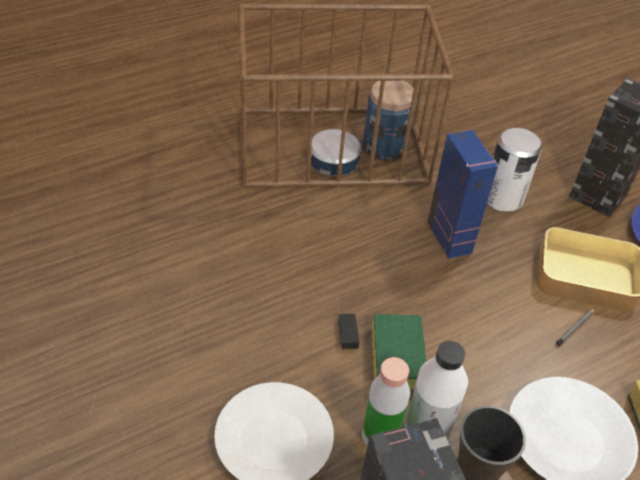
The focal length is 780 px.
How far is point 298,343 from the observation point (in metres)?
1.032

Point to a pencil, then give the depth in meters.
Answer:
[574,327], 1.068 meters

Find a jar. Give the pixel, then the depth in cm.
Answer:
(389, 119), 122.8 cm

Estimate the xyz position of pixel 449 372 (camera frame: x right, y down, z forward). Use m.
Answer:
(0.139, 0.143, 0.836)

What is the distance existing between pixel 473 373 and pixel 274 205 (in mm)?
404

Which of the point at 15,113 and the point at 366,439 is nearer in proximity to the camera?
the point at 366,439

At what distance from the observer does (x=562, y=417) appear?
3.191 feet

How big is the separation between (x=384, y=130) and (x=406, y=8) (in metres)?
0.196

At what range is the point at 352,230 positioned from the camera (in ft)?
3.876

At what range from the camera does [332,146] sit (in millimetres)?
1260

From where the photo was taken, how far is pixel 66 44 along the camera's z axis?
147.6 centimetres

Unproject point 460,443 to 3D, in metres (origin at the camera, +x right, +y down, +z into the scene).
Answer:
(0.159, 0.230, 0.878)

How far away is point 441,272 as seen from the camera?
1133 millimetres

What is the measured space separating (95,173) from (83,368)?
0.371 meters

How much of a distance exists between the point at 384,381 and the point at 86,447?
36.3cm

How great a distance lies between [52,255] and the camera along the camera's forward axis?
3.652 ft

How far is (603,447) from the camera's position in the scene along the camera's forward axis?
947mm

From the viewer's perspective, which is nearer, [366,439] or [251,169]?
[366,439]

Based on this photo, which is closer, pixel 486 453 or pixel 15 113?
pixel 486 453
